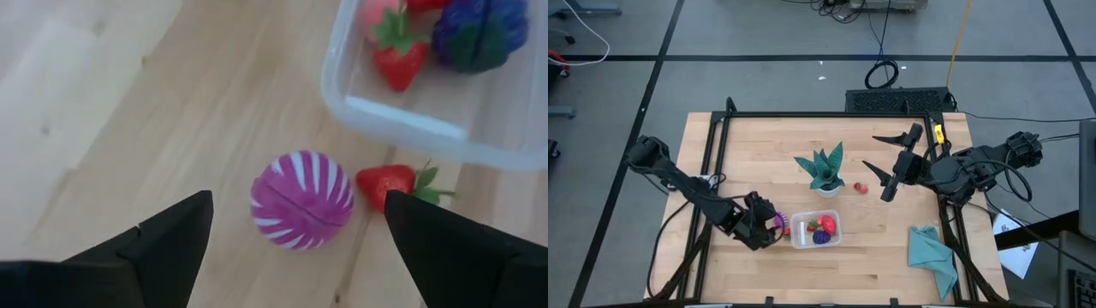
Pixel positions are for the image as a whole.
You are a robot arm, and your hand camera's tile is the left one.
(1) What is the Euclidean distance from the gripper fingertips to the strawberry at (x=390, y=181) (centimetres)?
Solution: 7.3 cm
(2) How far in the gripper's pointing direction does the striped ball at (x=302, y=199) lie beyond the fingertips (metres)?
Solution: 0.024 m
